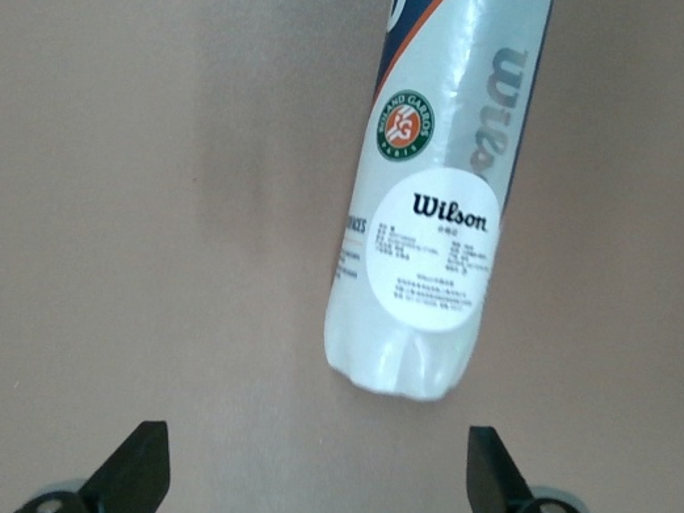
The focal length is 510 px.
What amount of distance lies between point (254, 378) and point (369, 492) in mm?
101

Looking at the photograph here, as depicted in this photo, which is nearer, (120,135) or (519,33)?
(519,33)

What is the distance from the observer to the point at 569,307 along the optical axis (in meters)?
0.300

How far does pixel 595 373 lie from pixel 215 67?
283mm

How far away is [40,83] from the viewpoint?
27.1cm

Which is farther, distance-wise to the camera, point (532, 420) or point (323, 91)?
point (532, 420)

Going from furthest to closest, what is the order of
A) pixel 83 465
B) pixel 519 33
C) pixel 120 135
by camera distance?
pixel 83 465, pixel 120 135, pixel 519 33

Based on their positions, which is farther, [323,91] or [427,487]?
[427,487]

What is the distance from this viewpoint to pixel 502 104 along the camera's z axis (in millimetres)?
217

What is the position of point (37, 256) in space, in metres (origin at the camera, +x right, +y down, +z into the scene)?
(-0.168, 0.000, 0.282)

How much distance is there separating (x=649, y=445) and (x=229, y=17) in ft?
1.166

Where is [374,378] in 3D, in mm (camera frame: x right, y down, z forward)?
(15, 55, 230)

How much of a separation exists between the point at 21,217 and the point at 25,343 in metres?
0.071

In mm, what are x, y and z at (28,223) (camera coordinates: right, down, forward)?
(-171, -18, 279)

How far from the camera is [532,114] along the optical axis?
0.286m

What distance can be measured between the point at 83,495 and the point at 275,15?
243 millimetres

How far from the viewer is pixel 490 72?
0.213m

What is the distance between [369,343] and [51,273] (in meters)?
0.184

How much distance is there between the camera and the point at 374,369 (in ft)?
0.749

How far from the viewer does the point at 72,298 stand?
0.936 ft

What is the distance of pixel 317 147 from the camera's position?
28.2 cm

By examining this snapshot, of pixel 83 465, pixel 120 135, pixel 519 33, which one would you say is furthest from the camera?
pixel 83 465

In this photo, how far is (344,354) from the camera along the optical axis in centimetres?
23.8
